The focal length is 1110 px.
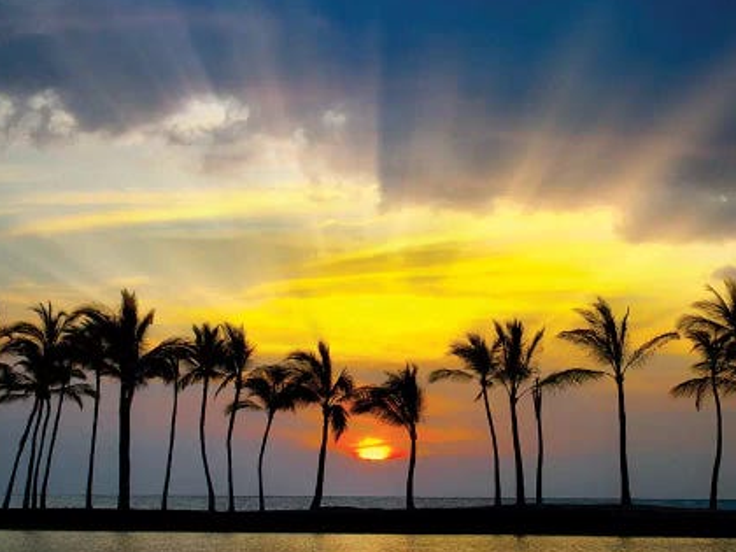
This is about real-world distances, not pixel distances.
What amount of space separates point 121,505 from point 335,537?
660 inches

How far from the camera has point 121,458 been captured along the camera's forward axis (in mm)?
72891

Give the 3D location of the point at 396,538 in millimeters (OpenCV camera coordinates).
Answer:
(1727, 15942, 67630)

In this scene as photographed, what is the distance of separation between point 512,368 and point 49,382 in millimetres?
32863

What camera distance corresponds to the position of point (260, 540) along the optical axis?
64715 millimetres

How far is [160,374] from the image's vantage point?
76950mm

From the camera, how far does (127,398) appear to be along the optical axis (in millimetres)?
74592

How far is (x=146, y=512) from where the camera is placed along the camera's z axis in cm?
7941

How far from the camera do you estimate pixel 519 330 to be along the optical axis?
76.3 m

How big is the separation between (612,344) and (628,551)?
19887mm

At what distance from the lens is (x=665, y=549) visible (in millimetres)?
55667

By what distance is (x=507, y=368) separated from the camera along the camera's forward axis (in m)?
76.1

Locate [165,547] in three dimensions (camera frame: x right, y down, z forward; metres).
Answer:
(-10.56, 14.17, 57.76)

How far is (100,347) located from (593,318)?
33223mm

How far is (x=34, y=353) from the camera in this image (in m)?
78.4

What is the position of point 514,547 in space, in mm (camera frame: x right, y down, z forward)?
(7491, 13963, 57548)
